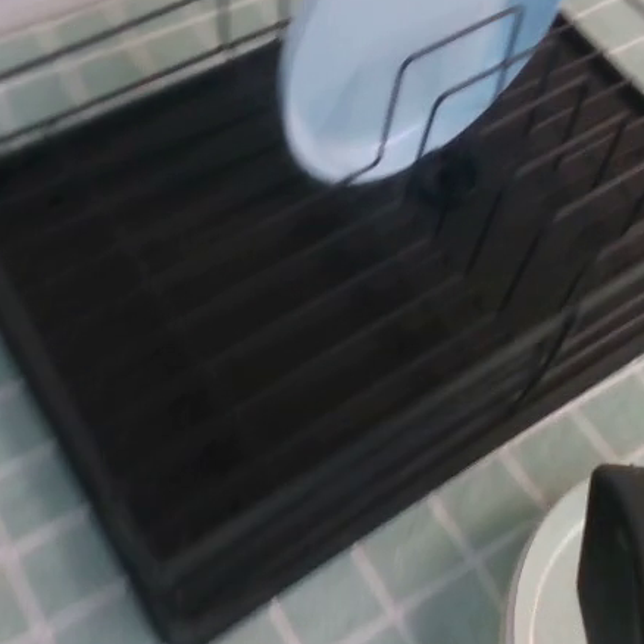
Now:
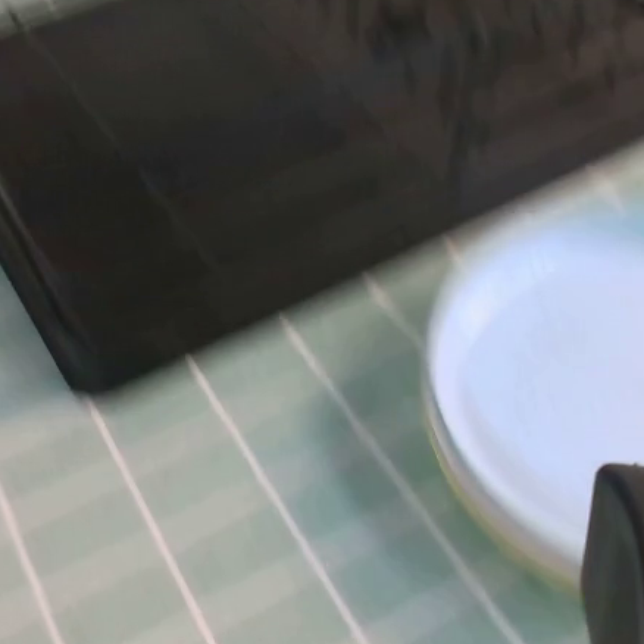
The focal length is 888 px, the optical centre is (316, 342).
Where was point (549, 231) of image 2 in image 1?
hidden
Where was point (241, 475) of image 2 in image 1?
out of view
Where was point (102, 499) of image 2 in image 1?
out of view
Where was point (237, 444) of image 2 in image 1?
out of view
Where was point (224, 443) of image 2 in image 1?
out of view
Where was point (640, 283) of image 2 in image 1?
out of view
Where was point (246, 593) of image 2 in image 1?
out of view
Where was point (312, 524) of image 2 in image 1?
out of view
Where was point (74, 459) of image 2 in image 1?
out of view
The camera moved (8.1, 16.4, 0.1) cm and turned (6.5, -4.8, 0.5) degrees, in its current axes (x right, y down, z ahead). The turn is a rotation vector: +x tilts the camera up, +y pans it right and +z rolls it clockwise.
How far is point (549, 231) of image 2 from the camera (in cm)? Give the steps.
Same point in image 1: hidden, so can't triangulate
Depth ~ 39.6 cm
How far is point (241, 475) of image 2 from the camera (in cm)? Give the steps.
Same point in image 1: out of view, so can't triangulate
Depth ~ 37.9 cm
